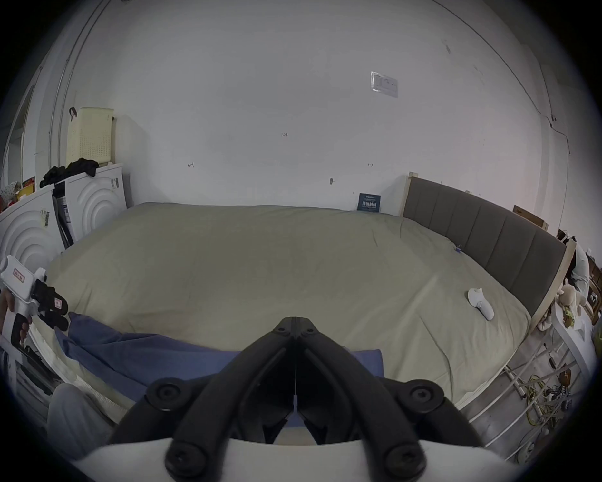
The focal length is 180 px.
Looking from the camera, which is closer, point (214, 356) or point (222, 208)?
point (214, 356)

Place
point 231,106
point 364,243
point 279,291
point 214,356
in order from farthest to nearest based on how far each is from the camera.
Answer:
point 231,106 → point 364,243 → point 279,291 → point 214,356

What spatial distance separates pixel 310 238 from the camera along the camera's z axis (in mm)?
717

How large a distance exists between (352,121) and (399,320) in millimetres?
1179

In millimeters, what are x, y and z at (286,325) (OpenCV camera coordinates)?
(-8, 47, 96)

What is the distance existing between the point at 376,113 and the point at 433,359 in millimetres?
1360

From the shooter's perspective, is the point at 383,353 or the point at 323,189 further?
the point at 323,189

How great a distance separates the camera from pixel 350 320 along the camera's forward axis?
36.7 centimetres

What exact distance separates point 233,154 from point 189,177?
362 millimetres

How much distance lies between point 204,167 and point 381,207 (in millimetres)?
1304

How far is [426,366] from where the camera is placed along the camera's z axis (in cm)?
24.9

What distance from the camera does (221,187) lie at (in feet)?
3.707

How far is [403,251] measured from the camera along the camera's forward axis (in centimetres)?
67.4

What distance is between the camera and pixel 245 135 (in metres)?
1.007

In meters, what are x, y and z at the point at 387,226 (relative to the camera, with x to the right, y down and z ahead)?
(0.477, -0.078, 0.934)

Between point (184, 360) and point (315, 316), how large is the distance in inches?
10.66

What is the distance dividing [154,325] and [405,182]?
1.576m

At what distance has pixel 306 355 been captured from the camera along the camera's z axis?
0.075m

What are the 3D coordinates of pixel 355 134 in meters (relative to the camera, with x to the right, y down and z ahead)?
(0.369, -0.712, 1.056)

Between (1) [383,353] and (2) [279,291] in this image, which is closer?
(1) [383,353]

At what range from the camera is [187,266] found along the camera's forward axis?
46.6 centimetres

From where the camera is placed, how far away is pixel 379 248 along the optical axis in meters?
0.686

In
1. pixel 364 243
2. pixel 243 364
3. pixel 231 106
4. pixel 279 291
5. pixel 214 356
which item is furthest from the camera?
pixel 231 106
